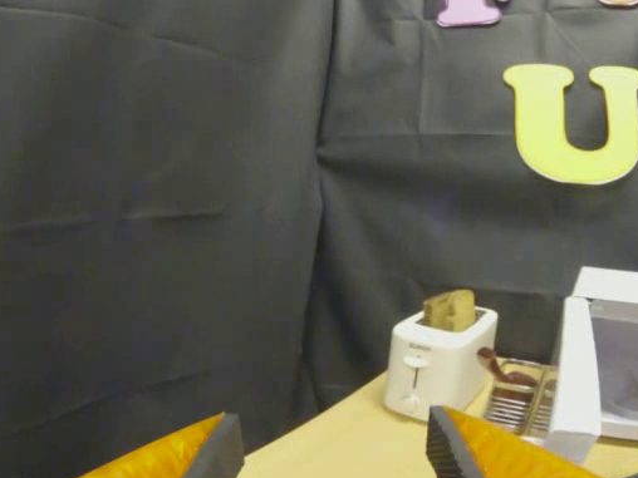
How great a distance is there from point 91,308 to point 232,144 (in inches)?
18.49

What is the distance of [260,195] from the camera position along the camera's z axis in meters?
0.89

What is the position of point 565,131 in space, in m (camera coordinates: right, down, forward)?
(0.584, -0.294, 0.793)

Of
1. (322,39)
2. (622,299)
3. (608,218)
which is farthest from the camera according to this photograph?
(322,39)

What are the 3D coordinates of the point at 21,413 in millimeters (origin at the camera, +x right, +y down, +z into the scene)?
(-505, 331, 475)

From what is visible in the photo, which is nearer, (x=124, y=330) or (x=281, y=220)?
(x=124, y=330)

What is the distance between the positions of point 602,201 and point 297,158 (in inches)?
29.37

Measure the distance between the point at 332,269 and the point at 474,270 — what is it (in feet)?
1.23

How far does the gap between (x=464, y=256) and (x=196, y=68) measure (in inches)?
30.44

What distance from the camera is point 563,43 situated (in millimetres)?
768

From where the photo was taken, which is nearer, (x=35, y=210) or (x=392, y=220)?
(x=35, y=210)

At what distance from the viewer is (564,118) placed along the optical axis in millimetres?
789

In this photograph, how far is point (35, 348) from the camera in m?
0.51

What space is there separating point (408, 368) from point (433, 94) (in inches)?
30.24

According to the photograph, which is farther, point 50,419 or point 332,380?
point 332,380

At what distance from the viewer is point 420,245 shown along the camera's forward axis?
3.212 feet

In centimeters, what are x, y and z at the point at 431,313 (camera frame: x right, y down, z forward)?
(19.0, 14.3, 65.1)

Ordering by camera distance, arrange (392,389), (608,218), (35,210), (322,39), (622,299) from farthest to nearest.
(322,39) > (608,218) > (392,389) > (35,210) > (622,299)

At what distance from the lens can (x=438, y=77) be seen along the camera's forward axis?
0.95 meters

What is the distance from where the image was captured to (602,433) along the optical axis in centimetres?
42.0

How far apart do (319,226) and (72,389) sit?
0.76 metres

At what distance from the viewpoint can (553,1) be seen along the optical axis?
0.76 meters

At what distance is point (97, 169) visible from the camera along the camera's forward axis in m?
0.59
